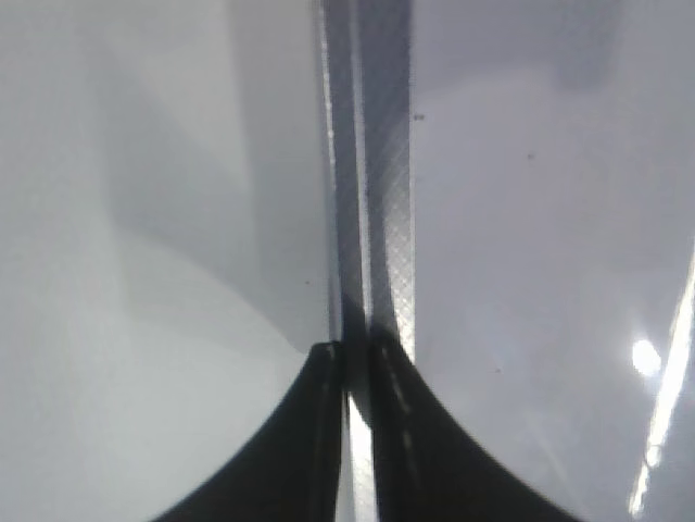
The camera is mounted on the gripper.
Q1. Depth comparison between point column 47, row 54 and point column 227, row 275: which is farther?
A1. point column 227, row 275

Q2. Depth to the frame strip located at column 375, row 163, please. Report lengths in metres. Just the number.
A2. 0.126

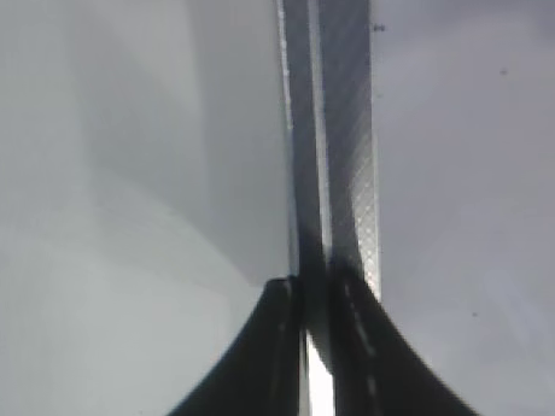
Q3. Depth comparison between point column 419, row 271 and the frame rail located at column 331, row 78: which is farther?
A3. point column 419, row 271

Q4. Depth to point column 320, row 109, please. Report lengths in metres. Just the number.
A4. 0.126

